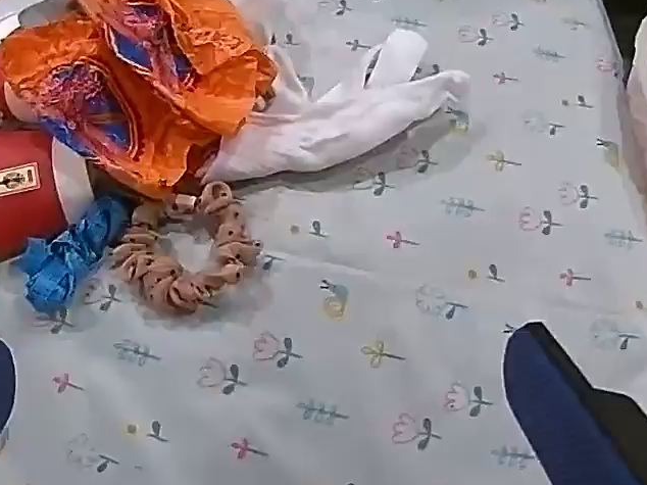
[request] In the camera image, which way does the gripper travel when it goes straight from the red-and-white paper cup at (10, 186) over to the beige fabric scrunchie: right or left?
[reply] Right
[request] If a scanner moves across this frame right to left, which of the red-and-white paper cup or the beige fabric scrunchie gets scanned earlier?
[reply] The beige fabric scrunchie
